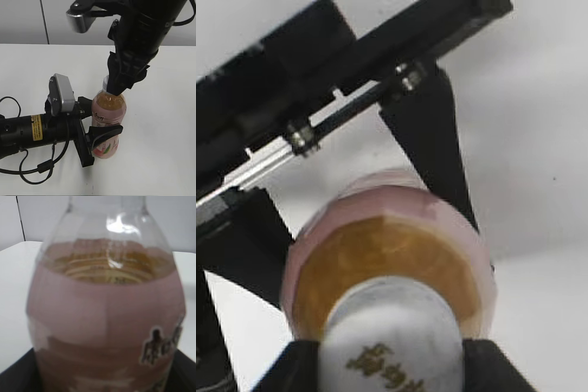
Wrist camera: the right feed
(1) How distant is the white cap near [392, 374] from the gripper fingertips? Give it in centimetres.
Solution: 2.0 cm, roughly.
